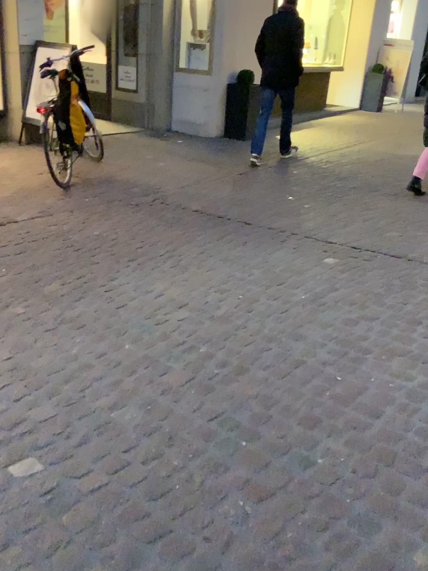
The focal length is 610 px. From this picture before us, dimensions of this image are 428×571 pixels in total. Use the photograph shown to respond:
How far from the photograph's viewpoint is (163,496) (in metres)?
1.82

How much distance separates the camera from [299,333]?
2929 mm

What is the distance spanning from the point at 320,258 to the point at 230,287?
0.80 meters

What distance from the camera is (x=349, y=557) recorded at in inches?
63.3

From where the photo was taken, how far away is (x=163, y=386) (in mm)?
2447

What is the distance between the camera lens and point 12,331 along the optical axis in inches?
115

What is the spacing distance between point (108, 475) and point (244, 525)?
1.54 feet

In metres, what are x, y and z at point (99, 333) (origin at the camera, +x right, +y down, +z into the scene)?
(-0.54, 0.23, 2.91)

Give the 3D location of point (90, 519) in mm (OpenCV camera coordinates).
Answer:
(-351, 667, 1722)

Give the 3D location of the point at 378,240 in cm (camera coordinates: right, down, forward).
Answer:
(116, -31, 437)

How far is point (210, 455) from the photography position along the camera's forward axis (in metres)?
2.01

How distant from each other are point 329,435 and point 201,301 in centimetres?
131

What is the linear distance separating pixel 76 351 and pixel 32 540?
1169 millimetres

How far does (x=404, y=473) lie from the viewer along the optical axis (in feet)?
6.36

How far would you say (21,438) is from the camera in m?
2.09

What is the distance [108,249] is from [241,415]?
7.00 ft

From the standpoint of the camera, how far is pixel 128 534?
1.67 metres

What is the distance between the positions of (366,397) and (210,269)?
62.8 inches
